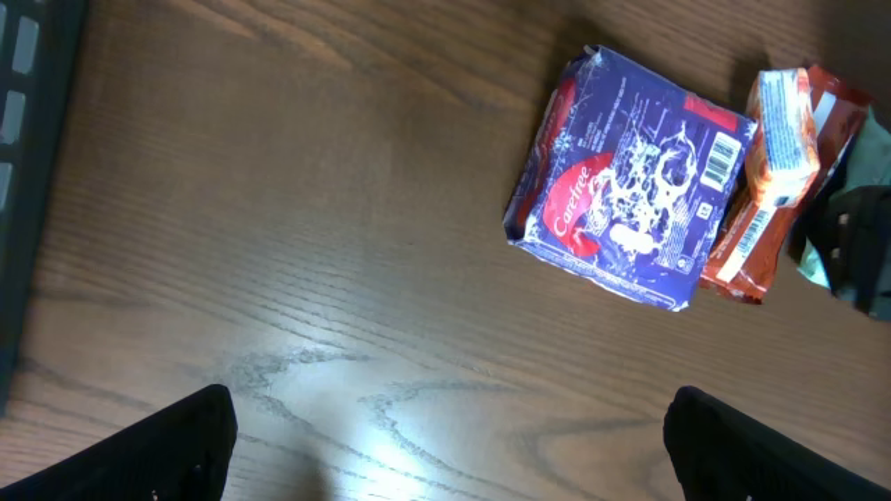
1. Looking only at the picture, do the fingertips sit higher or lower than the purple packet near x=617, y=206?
lower
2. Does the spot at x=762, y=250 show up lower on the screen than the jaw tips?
no
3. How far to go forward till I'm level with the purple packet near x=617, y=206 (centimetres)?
17.2
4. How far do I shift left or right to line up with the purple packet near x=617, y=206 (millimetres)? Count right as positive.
96
